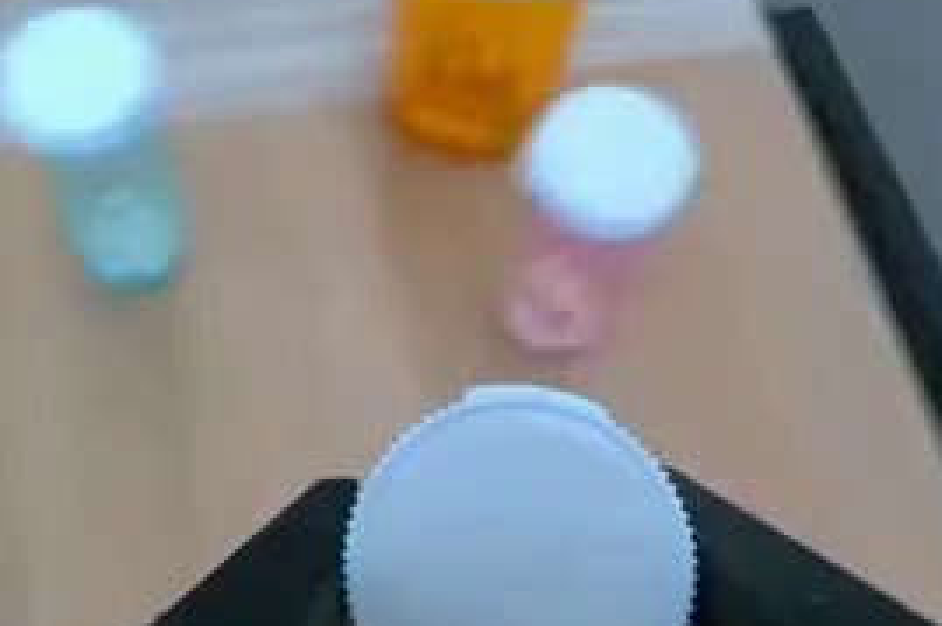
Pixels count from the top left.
1. Which has the lower depth value, the white cap at (516,554) or the small pink bottle at (611,162)?
(1) the small pink bottle
(2) the white cap
(2)
2. will need to grip the small pink bottle at (611,162), how wide is it
(1) 8.5 centimetres
(2) 15.8 centimetres
(3) 4.5 centimetres
(4) 2.4 centimetres
(4)
